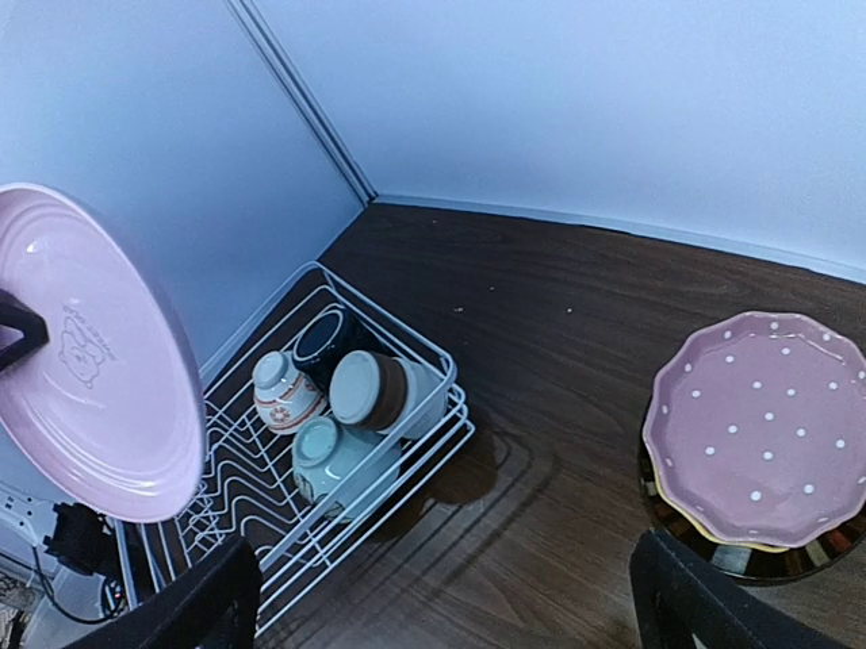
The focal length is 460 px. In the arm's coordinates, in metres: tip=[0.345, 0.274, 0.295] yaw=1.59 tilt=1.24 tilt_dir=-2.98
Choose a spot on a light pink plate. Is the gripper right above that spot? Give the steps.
Light pink plate: at (755, 425)
Spot straight below the gripper: (597, 639)
Gap right in the picture ≈ 0.152 m
Gap up in the picture ≈ 0.117 m
Picture right, in the arm's axes = (cos(yaw), sin(yaw)) = (cos(1.59), sin(1.59)) = (-0.019, 1.000)
Picture up, in the arm's axes = (-sin(yaw), cos(yaw)) = (-1.000, -0.019)
Move = gap right × picture right + gap up × picture up = 0.152 × (-0.019, 1.000) + 0.117 × (-1.000, -0.019) = (-0.120, 0.150) m
New position = tip + move = (0.345, 0.274) + (-0.120, 0.150) = (0.225, 0.424) m
Distance to move = √((-0.120)² + 0.150²) = 0.192 m
Lined up (within 0.02 m)? 0.192 ≥ 0.02, so no
